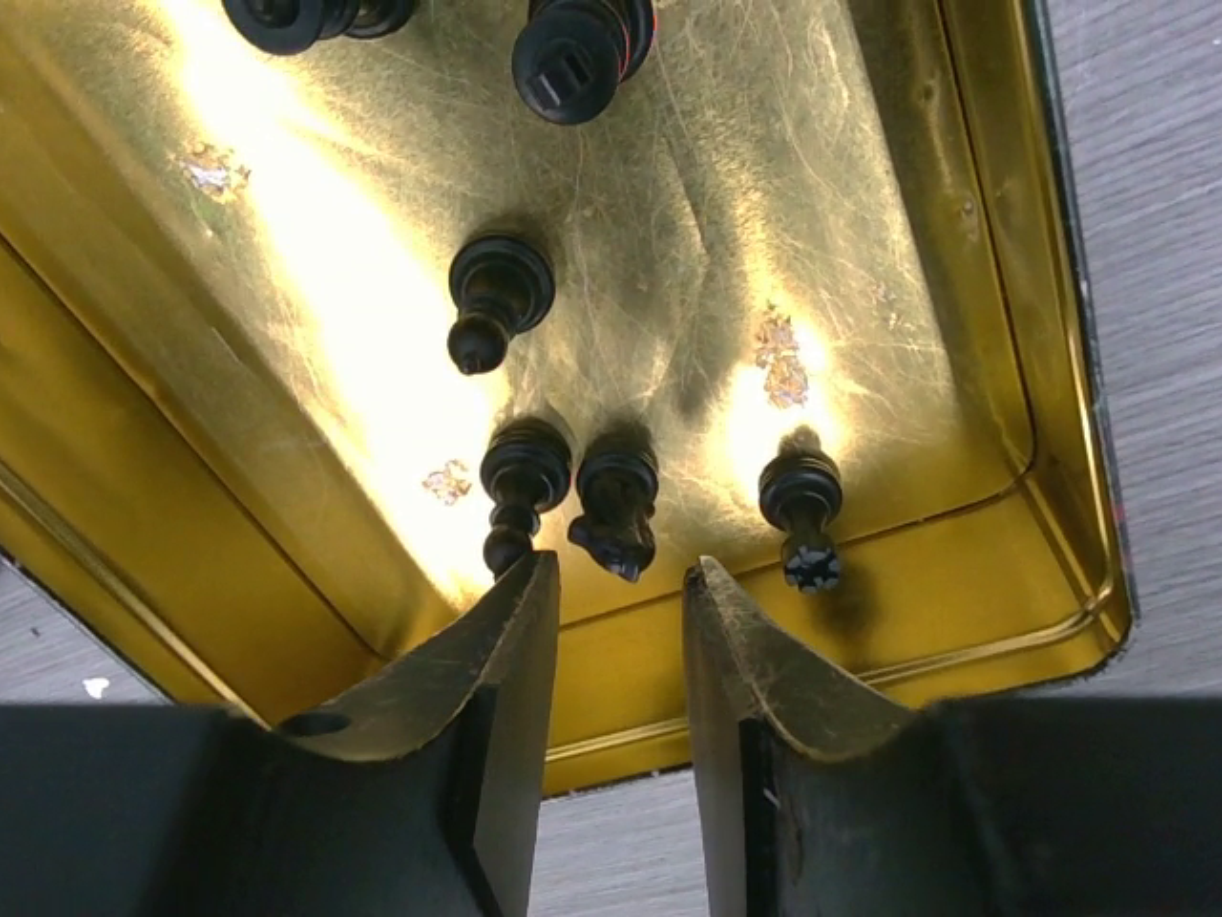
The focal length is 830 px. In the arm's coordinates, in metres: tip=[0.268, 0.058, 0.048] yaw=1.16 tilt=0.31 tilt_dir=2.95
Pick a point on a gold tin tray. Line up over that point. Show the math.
Gold tin tray: at (161, 211)
Where the gripper would land: (619, 527)
Gap right in the picture ≈ -0.087 m
Gap up in the picture ≈ 0.054 m
Picture right, in the arm's axes = (cos(yaw), sin(yaw)) = (cos(1.16), sin(1.16)) = (0.399, 0.917)
Picture up, in the arm's axes = (-sin(yaw), cos(yaw)) = (-0.917, 0.399)
Move = gap right × picture right + gap up × picture up = -0.087 × (0.399, 0.917) + 0.054 × (-0.917, 0.399) = (-0.084, -0.058) m
Goal = tip + move = (0.268, 0.058) + (-0.084, -0.058) = (0.184, 0.000) m
Distance to move = √((-0.084)² + (-0.058)²) = 0.102 m
Lined up before moving (within 0.02 m)? 0.102 ≥ 0.02, so no
